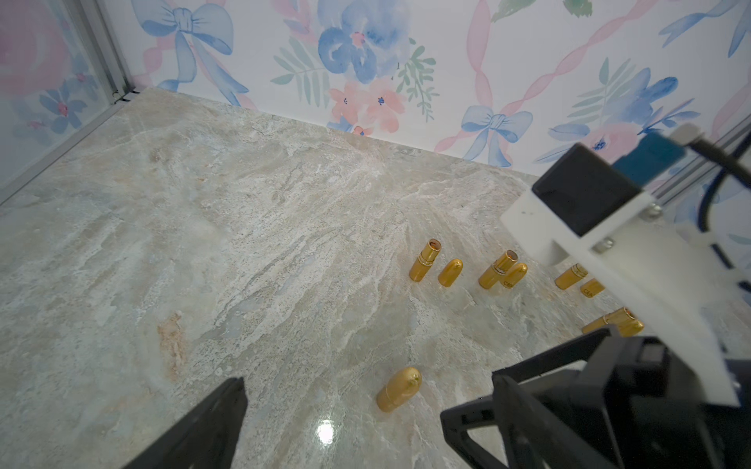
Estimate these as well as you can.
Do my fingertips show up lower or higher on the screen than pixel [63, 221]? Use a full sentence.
The fingertips are lower in the image.
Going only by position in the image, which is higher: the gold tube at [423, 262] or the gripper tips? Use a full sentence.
The gold tube at [423, 262] is higher in the image.
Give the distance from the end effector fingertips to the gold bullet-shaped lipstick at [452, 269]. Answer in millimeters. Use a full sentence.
Distance from the claw tips to the gold bullet-shaped lipstick at [452, 269] is estimated at 248 mm.
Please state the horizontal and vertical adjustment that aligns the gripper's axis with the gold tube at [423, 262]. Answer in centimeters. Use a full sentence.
To center the gold tube at [423, 262] on the tool axis, the gripper moves 6.3 cm to the right and 7.6 cm down.
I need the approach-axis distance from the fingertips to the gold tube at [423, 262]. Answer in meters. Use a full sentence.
The gold tube at [423, 262] lies ahead of the gripper tips, along the gripper axis, by 0.200 m.
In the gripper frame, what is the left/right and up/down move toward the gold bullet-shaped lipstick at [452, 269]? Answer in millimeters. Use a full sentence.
To line the gripper up with the gold bullet-shaped lipstick at [452, 269] in its own frame, it should move 100 mm to the right and 90 mm down.
